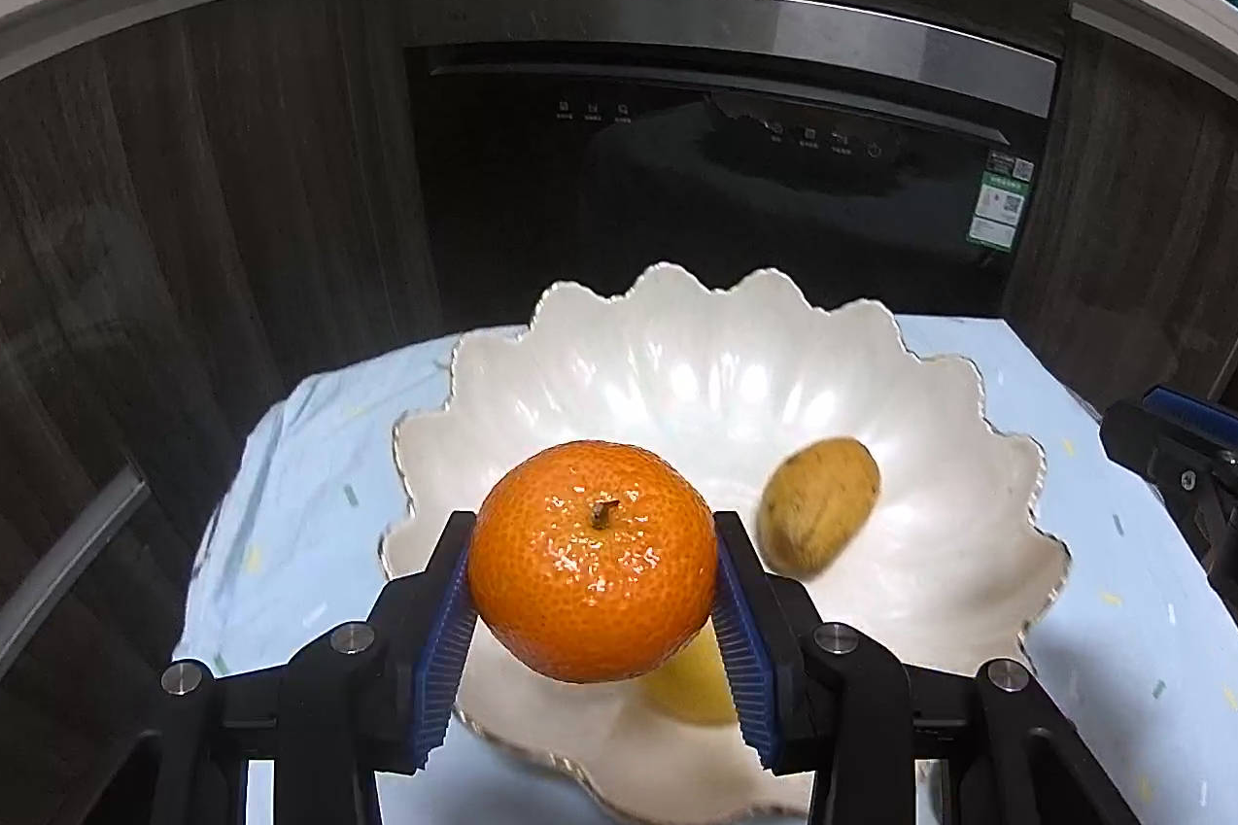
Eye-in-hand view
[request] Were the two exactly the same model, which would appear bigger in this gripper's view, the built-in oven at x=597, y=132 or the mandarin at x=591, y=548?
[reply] the mandarin
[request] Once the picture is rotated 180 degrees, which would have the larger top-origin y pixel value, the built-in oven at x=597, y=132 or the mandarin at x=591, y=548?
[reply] the built-in oven
